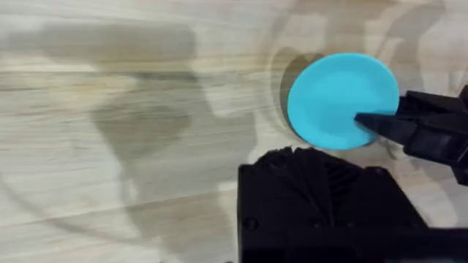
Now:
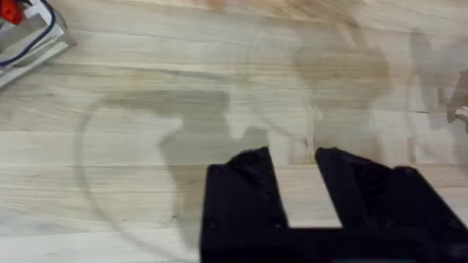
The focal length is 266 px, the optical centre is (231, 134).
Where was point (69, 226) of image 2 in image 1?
out of view
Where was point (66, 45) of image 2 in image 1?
out of view
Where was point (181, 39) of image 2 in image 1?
[149, 24]
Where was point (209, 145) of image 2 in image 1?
[200, 169]
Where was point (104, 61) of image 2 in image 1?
[29, 65]
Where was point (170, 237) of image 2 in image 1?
out of view
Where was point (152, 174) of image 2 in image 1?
[126, 219]
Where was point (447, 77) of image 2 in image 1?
[459, 60]
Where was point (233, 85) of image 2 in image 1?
[227, 87]
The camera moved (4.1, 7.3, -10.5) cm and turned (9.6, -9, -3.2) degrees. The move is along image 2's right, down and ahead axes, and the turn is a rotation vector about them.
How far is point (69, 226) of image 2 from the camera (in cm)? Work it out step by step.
Same point in image 1: out of view, so can't triangulate
Depth: about 36.2 cm
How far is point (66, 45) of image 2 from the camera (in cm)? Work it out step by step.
Same point in image 1: out of view, so can't triangulate
Depth: about 34.8 cm
